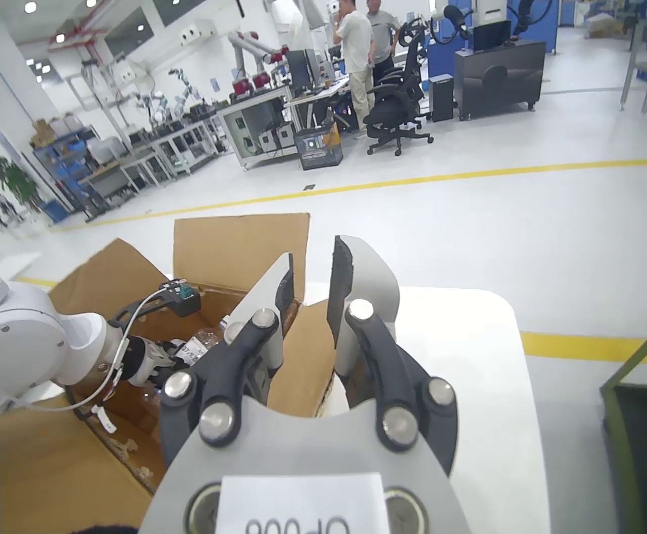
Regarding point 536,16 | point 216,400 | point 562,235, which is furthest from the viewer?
point 536,16

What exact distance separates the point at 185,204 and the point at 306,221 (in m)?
3.456

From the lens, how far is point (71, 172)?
424.5 cm

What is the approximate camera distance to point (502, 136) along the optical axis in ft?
6.964

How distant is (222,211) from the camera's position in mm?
2690

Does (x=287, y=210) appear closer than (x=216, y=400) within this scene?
No

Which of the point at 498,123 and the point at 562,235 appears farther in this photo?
the point at 498,123

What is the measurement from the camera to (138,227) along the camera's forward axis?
3136 mm

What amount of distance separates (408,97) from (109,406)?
2.899 metres

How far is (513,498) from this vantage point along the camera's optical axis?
229mm

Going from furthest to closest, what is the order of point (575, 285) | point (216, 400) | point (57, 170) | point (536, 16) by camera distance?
point (57, 170) → point (536, 16) → point (575, 285) → point (216, 400)

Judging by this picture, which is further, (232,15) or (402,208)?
(232,15)

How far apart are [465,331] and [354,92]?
3.257 m

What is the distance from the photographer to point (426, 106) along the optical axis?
3.037 m

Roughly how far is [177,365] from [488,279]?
1.305 metres

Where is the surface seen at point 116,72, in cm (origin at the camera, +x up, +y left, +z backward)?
(389.0, 410.3, -467.6)

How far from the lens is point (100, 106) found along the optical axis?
413.5cm

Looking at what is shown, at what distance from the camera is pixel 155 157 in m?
4.330

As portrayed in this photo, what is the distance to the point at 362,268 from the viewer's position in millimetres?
101

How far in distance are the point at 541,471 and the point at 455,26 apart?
140.26 inches

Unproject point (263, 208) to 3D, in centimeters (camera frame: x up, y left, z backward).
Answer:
(50.7, 51.3, -244.4)

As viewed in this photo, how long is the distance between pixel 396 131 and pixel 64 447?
3.036 m

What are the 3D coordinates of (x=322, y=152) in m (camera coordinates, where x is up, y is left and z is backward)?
(1.205, -0.086, -2.739)
